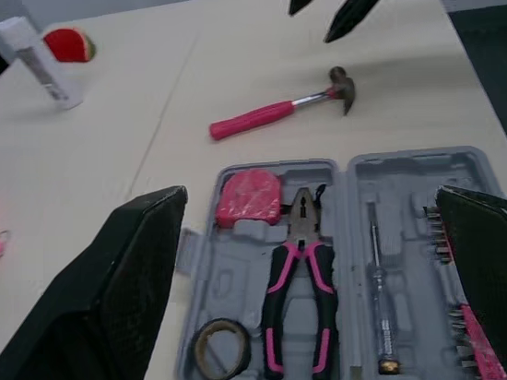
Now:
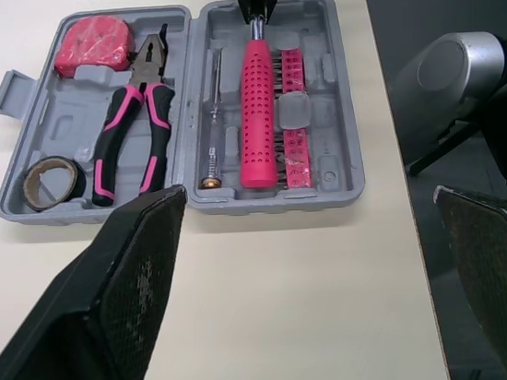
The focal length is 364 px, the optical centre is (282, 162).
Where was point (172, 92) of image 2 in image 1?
[332, 253]
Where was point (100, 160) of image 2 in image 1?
[270, 329]
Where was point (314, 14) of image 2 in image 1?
[462, 164]
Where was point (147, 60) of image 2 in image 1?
[302, 216]
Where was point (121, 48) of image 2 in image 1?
[275, 202]
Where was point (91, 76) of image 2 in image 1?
[249, 230]
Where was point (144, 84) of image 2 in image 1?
[302, 242]
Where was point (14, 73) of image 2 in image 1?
[186, 230]
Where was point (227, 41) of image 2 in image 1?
[378, 195]
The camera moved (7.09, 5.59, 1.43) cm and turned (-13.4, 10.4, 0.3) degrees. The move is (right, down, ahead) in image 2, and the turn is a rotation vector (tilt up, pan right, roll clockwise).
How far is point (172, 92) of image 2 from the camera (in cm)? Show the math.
Same point in image 1: (332, 253)
Lens distortion: small
Without the rotation = (332, 253) rotated by (13.4, -10.4, -0.3) degrees = (265, 165)
Disparity in x = 265 - 172 = 93 px
Pixels from centre = 265 - 282 = -17 px
Depth = (focal length * move right - pixels from centre * move ahead) / disparity = (364 * 7.09 - (-17) * 1.43) / 93 = (2580.76 - (-24.31)) / 93 = 2605.07 / 93 = 28.0 cm
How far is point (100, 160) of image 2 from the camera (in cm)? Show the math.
Same point in image 1: (270, 329)
Lens distortion: small
Without the rotation = (270, 329) rotated by (13.4, -10.4, -0.3) degrees = (206, 237)
Disparity in x = 206 - 100 = 106 px
Pixels from centre = 206 - 282 = -76 px
Depth = (focal length * move right - pixels from centre * move ahead) / disparity = (364 * 7.09 - (-76) * 1.43) / 106 = (2580.76 - (-108.68)) / 106 = 2689.44 / 106 = 25.4 cm
